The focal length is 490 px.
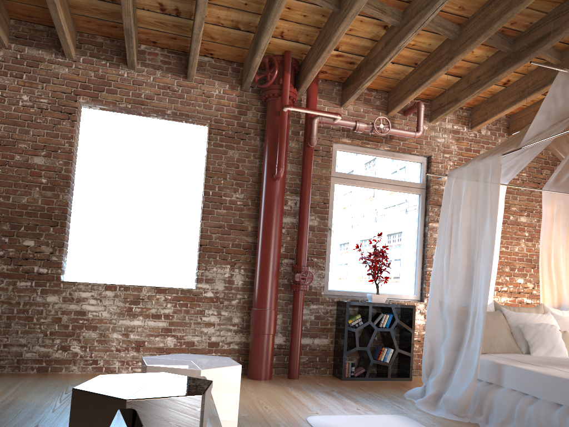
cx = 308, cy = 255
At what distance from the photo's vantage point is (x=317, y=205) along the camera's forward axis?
558 cm

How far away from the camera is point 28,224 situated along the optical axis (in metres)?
4.71

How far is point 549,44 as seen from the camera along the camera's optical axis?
426cm

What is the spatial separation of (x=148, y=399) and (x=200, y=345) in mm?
3259

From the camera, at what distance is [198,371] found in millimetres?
2619

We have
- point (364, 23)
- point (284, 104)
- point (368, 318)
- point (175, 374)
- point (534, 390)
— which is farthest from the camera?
point (368, 318)

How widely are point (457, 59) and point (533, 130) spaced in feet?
3.90

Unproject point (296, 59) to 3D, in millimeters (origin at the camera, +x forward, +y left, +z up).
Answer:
(5230, 142, 2098)

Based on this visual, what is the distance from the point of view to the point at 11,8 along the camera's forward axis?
4.56m

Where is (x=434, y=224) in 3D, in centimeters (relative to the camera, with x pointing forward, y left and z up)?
(601, -154, 38)

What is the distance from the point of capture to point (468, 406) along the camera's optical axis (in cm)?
377

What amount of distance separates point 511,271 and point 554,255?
1410mm

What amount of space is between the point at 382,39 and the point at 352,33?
0.30 metres

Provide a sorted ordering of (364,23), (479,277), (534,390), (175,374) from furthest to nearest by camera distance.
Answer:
(364,23), (479,277), (534,390), (175,374)

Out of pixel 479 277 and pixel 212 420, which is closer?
pixel 212 420

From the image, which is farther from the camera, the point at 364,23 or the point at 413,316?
the point at 413,316

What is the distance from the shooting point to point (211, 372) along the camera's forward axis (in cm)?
268

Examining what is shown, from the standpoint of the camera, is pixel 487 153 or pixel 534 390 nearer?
pixel 534 390

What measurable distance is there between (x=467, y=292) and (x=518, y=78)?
276 centimetres

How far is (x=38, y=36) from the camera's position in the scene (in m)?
4.80

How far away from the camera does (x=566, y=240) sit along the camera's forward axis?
502 centimetres

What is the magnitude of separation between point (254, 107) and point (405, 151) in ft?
6.24

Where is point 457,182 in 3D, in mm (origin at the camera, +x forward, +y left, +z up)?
(4367, -1322, 653)
